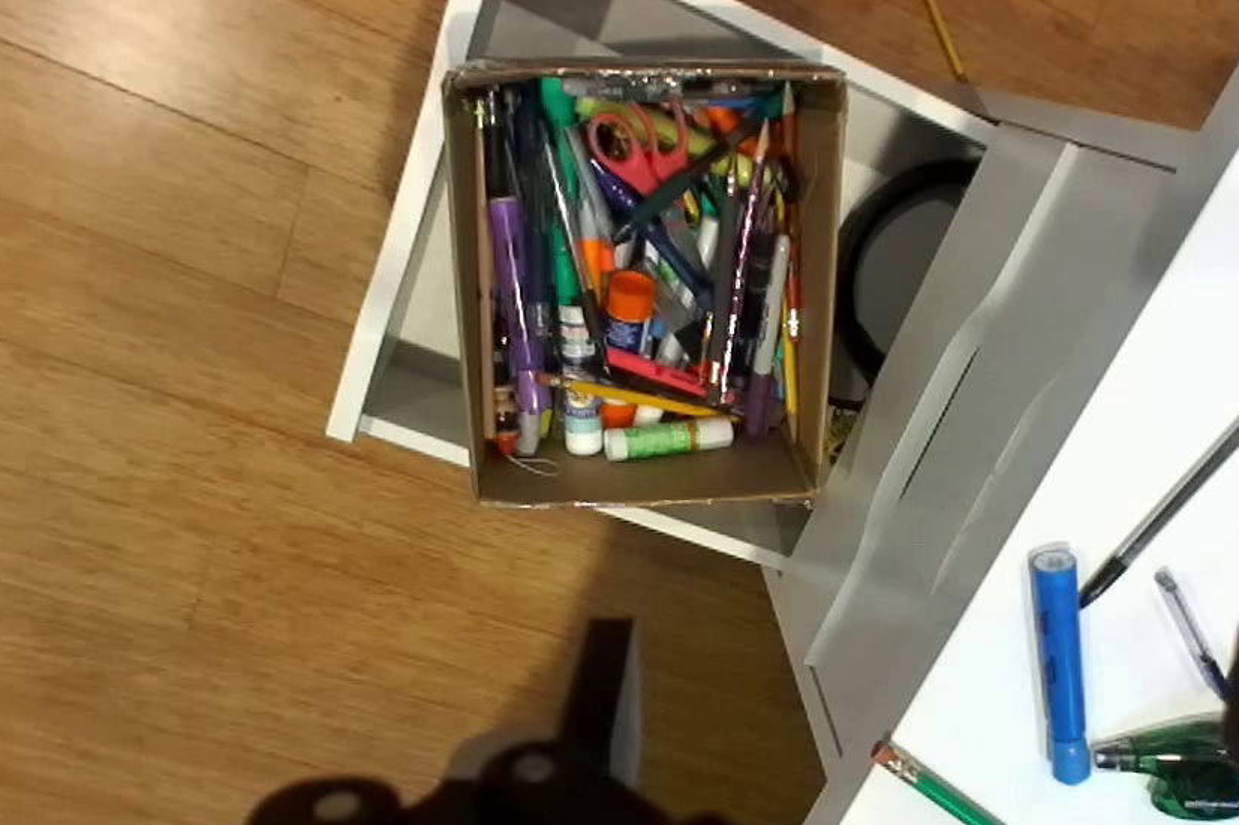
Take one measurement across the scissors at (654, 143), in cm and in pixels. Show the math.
Real size ≈ 5.1 cm
Opposite edges: (599, 160), (689, 134)
Apparent size = sqrt((689 - 599)^2 + (160 - 134)^2) = 94 px
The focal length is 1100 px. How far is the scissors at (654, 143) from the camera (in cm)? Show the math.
Distance from the camera = focal length * real size / apparent size = 1100 * 5.1 / 94 = 59.7 cm
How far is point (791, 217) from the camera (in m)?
0.63
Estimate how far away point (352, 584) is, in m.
1.24
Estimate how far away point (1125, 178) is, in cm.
49.6
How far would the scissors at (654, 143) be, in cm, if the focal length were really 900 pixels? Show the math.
Distance from the camera = focal length * real size / apparent size = 900 * 5.1 / 94 = 48.8 cm
